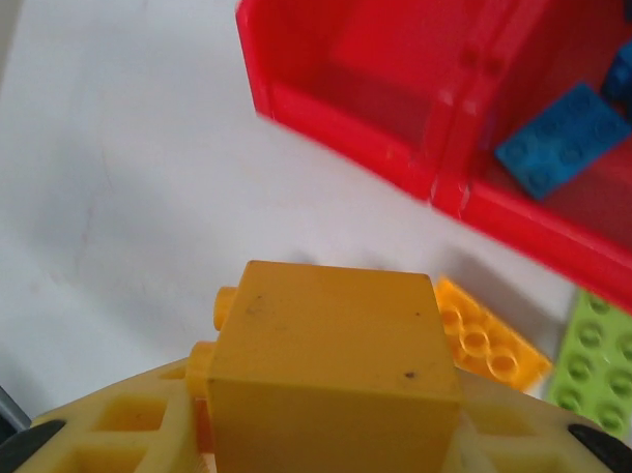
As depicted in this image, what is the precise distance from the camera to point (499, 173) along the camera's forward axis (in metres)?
0.207

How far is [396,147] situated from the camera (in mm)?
198

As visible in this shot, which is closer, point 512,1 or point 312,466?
point 312,466

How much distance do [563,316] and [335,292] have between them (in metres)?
0.176

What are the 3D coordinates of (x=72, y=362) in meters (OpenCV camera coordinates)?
(-0.224, 0.116, 0.368)

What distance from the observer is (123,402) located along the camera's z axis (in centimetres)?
6.8

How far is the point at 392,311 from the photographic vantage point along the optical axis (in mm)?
75

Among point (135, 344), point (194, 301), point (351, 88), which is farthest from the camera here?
point (135, 344)

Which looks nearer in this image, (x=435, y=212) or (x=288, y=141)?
(x=435, y=212)

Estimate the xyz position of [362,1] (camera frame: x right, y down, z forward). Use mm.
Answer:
(29, -146, 250)

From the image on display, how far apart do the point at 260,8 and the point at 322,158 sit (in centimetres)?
9.6

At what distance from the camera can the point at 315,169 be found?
266 mm

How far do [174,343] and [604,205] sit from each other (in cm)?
29.3

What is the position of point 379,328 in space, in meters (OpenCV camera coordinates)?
(0.011, 0.016, 0.071)

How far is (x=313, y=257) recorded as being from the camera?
0.265 meters

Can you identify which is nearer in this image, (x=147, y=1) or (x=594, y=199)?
(x=594, y=199)

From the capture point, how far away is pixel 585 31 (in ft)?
0.652

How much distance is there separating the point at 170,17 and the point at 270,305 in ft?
1.097

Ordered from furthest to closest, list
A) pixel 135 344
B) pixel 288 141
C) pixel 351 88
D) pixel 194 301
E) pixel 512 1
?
pixel 135 344 → pixel 194 301 → pixel 288 141 → pixel 351 88 → pixel 512 1

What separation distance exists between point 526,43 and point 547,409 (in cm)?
13.0

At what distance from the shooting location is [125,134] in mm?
344

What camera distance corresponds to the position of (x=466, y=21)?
0.740 feet

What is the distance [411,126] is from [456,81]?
8.2 centimetres
